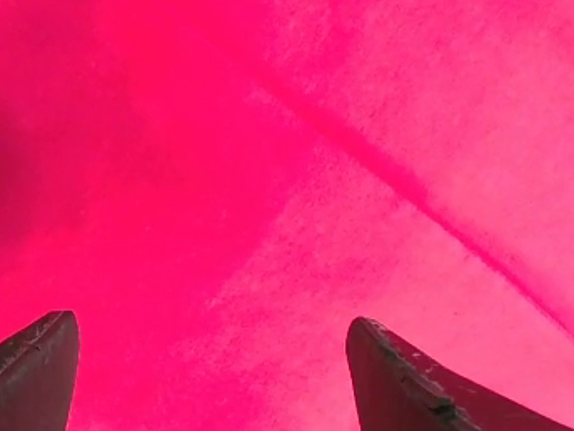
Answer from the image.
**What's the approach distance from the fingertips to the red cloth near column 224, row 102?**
around 6.2 centimetres

